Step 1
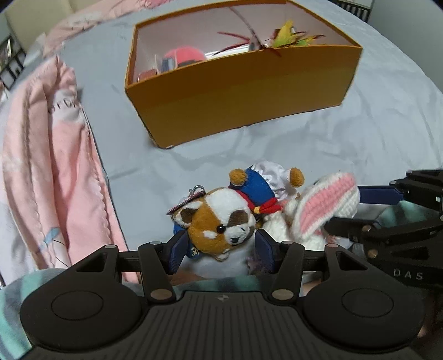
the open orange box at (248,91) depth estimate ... 0.211 m
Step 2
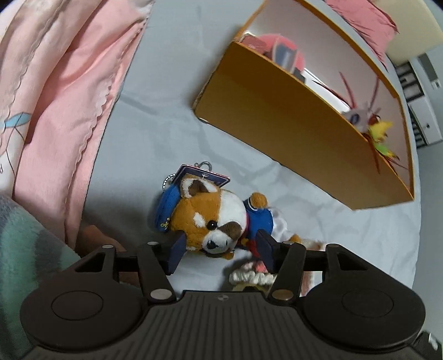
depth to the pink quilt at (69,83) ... 0.136 m
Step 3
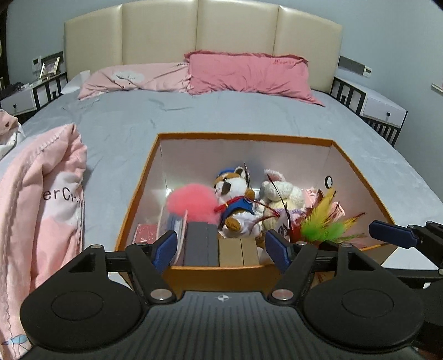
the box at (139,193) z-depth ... 0.200 m
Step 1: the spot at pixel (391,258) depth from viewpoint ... 0.082 m
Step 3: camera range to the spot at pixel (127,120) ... 0.579 m
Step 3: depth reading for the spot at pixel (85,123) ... 0.570 m
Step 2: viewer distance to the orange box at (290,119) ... 0.161 m
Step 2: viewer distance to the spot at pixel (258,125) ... 0.186 m
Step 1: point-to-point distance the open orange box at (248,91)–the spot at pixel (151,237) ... 0.195 m
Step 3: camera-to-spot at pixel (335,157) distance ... 0.301 m
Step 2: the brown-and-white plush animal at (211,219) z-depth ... 0.140 m
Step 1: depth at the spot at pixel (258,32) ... 0.319 m
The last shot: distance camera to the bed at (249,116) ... 0.645 m
